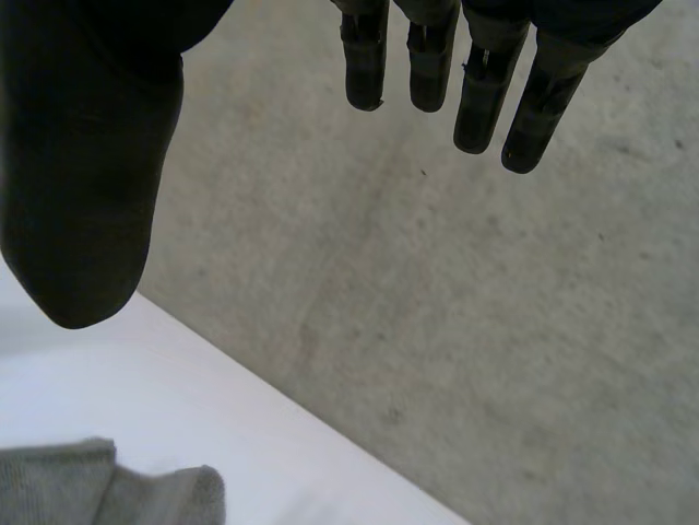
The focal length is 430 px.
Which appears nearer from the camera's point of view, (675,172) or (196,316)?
(675,172)

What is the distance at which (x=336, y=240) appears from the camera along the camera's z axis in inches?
27.71

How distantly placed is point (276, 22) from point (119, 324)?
58.7cm

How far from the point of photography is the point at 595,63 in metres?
0.594

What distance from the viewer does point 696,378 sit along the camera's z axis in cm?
53.9

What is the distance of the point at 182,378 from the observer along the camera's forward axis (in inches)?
25.25

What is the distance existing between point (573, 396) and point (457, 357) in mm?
162

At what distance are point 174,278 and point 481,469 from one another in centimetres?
60.9

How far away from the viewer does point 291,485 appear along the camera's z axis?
1.789 ft

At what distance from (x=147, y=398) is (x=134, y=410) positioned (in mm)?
29

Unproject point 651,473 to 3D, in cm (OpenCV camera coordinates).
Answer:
(39.3, 27.5, 54.9)

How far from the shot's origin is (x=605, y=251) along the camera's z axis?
1.901 ft

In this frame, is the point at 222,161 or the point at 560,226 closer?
the point at 560,226

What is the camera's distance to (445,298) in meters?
0.645

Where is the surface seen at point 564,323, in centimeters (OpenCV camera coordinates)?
(30.1, 8.9, 59.1)

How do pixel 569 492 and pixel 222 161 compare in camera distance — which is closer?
pixel 569 492

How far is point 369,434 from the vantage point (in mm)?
669

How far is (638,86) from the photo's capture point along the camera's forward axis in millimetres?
576

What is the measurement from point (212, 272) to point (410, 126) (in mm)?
425

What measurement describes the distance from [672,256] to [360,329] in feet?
1.431

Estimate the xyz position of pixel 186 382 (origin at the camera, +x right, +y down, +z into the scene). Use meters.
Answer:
(-0.237, 0.183, 0.637)
